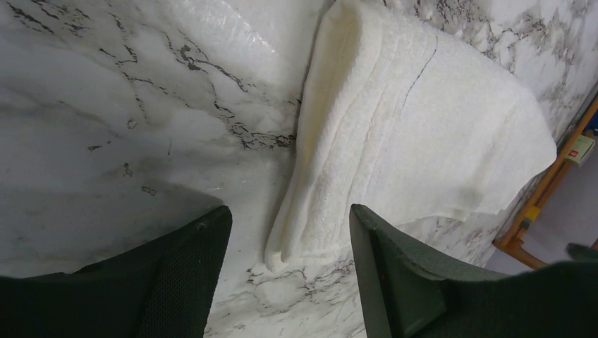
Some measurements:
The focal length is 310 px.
Need depth of the surface at column 471, row 152 from the camera.
A) 143 millimetres
B) 308 millimetres
Answer: B
What distance separates the surface at column 317, row 56 from the camera?
A) 437 millimetres
B) 246 millimetres
C) 138 millimetres
Answer: C
Distance, the surface at column 471, row 152 to the surface at column 457, row 186?
A) 43 millimetres
B) 82 millimetres
Answer: A
Is distance camera to the surface at column 57, row 171 smaller than 200 millimetres?
A) No
B) Yes
Answer: B
depth from camera for the surface at column 457, row 186
A) 333 millimetres
B) 685 millimetres
Answer: A
depth from camera for the surface at column 353, row 320
A) 349 millimetres
B) 175 millimetres
C) 696 millimetres
Answer: A
In this picture, how far from the camera is the surface at column 295, row 319?
A) 143 millimetres
B) 254 millimetres
Answer: B
Depth of the surface at column 139, row 75 from the viewer?
A) 49 millimetres
B) 99 millimetres
Answer: B
